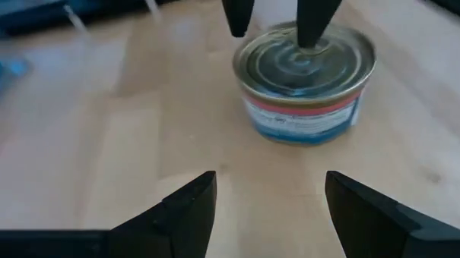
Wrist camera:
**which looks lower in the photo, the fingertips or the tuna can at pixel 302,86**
the fingertips

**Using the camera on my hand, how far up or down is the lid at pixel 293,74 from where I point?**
up by 39 mm

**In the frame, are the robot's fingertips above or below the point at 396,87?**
below

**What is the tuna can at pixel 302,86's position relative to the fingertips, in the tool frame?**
right by 26 mm / up by 33 mm / forward by 61 mm

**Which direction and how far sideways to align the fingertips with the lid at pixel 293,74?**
right by 21 mm

